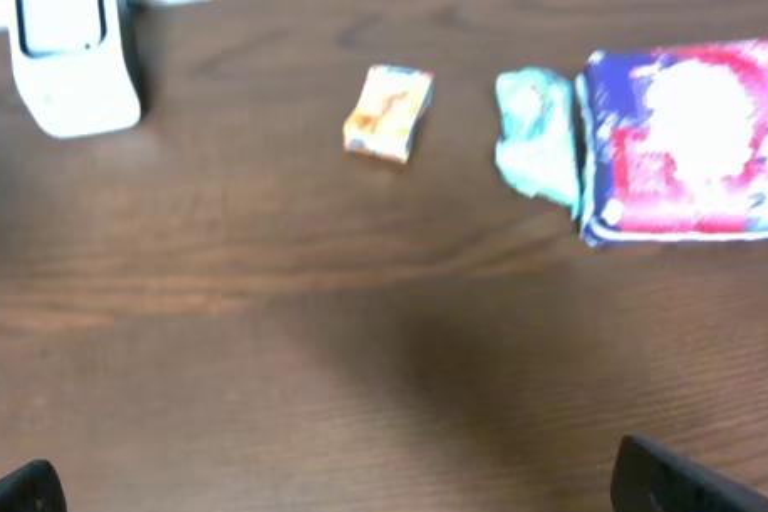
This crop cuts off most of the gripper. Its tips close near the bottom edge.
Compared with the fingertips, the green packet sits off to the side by fifteen centimetres right.
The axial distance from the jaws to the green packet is thirty-two centimetres.
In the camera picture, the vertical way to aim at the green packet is up.
